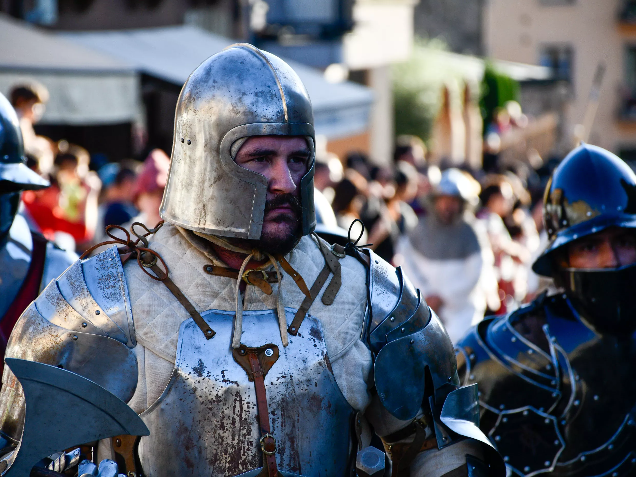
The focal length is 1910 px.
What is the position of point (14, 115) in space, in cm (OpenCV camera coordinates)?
(-123, -50, 770)

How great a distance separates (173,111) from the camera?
2555 centimetres

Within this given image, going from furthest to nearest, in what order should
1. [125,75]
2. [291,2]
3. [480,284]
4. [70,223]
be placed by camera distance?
[291,2] > [125,75] > [480,284] > [70,223]

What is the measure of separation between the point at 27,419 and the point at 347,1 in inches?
1242

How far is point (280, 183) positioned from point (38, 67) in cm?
1026

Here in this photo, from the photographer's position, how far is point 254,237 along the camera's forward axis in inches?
206

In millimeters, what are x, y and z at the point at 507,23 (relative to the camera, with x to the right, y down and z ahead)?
(7047, -7989, 70975)

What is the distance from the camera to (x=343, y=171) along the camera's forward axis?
20861 mm

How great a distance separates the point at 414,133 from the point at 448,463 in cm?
4081

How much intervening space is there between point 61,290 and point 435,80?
139 ft

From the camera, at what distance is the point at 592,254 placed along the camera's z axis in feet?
23.7

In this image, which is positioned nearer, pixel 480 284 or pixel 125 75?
pixel 480 284

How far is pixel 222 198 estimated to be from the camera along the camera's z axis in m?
5.25

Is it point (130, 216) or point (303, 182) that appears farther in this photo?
point (130, 216)

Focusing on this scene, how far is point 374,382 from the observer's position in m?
5.41

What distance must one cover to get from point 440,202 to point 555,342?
24.6 feet

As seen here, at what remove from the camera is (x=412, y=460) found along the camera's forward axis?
5669mm

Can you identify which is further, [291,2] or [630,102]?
[630,102]

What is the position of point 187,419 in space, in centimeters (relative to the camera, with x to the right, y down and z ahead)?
(-34, 47, 499)

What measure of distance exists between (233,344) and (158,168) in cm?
594

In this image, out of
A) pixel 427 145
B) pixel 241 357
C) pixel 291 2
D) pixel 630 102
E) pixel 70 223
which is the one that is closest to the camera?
pixel 241 357

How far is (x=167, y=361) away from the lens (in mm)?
5068

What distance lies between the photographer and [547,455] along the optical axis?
7.01m
